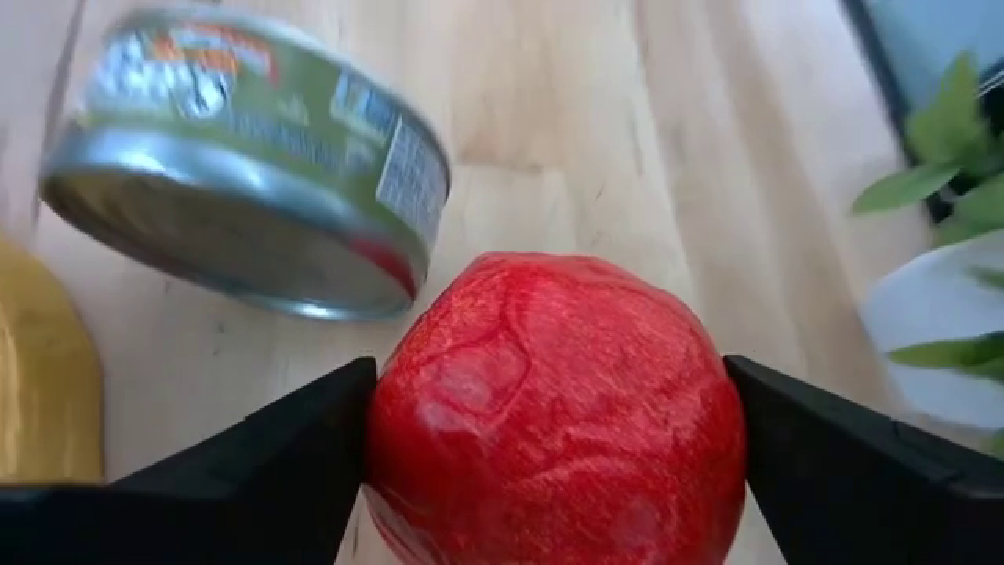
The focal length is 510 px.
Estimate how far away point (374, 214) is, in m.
0.104
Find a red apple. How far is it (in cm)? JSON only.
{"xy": [559, 416], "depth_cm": 7.7}
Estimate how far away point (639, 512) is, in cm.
7.3
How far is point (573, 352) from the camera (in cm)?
8.3
